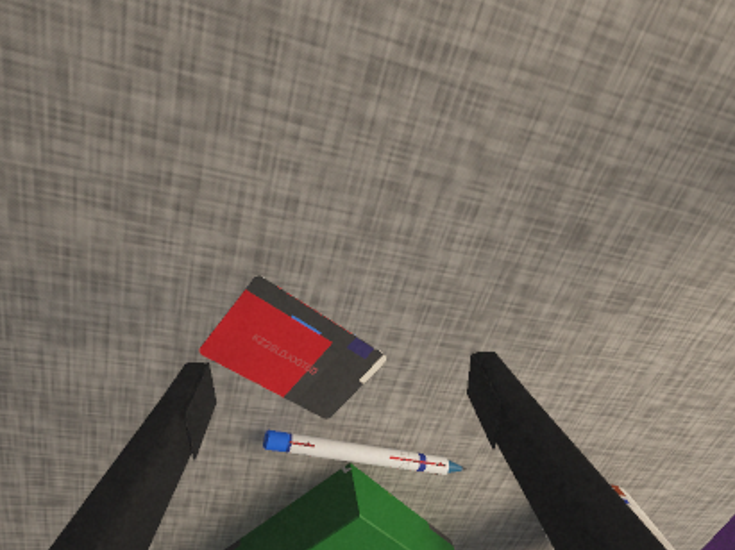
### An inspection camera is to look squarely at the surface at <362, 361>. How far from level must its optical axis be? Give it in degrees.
About 90°.

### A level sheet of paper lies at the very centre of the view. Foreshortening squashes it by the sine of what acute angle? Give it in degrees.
About 63°.

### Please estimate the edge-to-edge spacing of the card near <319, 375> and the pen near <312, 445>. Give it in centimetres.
About 1.3 cm.

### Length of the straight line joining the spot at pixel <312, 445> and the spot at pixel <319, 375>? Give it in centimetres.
About 4.4 cm.

